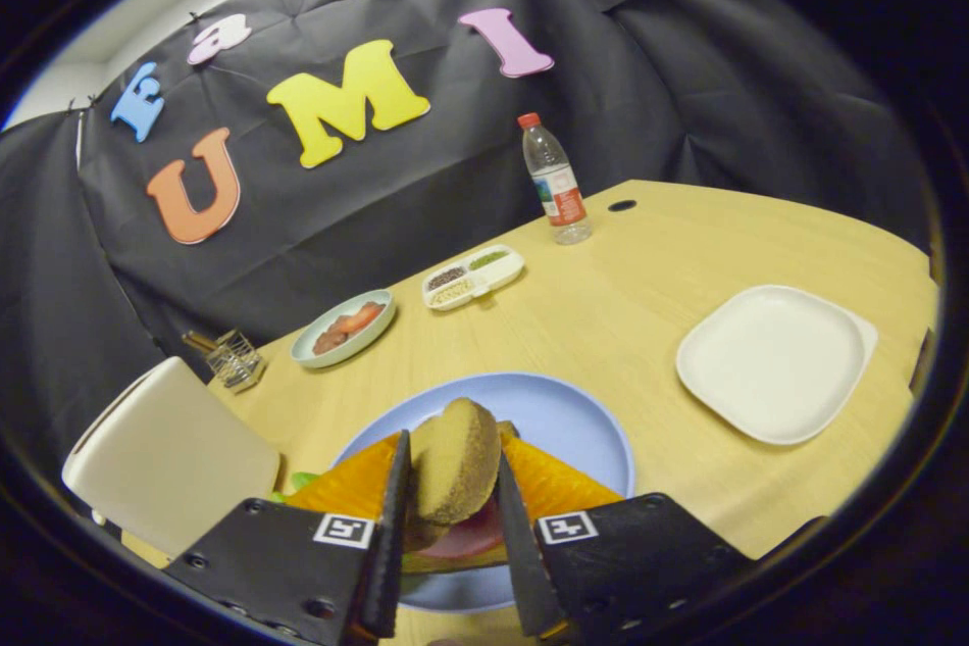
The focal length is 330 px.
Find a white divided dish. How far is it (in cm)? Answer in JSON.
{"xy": [499, 274], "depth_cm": 48.2}
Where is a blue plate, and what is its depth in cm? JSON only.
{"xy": [566, 424], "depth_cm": 18.7}
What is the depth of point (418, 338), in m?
0.428
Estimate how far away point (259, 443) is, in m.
0.238
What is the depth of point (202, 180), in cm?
65.6
